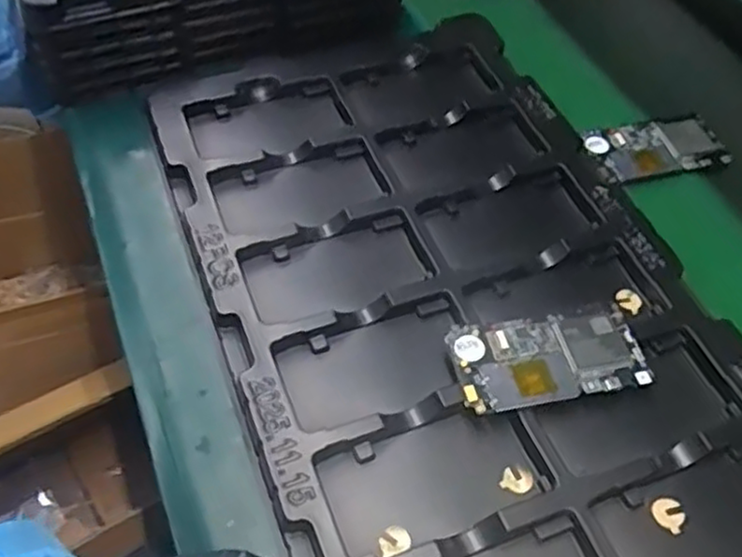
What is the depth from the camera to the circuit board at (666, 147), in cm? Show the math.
Edges: (591, 157), (716, 136)
Actual size across the line of sight ~ 11.3 cm
Size in pixels = sqrt((716 - 591)**2 + (157 - 136)**2) = 127 px
Focal length ~ 720 px
Distance from the camera = focal length * actual size / size in pixels = 720 * 11.3 / 127 = 64.1 cm
